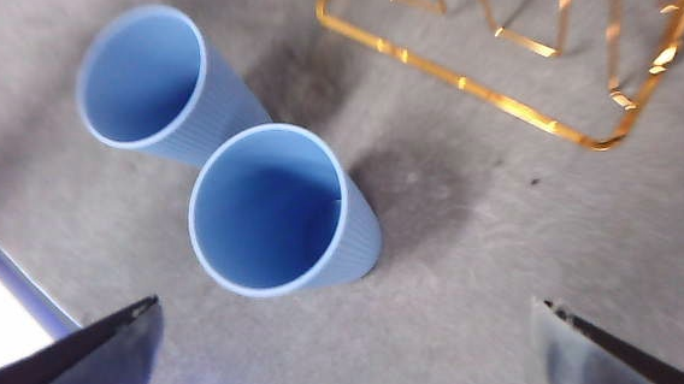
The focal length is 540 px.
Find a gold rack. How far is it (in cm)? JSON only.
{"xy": [680, 5], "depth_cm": 27.7}
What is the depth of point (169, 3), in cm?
45.0
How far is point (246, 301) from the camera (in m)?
0.37
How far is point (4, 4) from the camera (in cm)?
51.4
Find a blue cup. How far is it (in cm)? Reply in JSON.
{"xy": [159, 92], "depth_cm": 35.7}
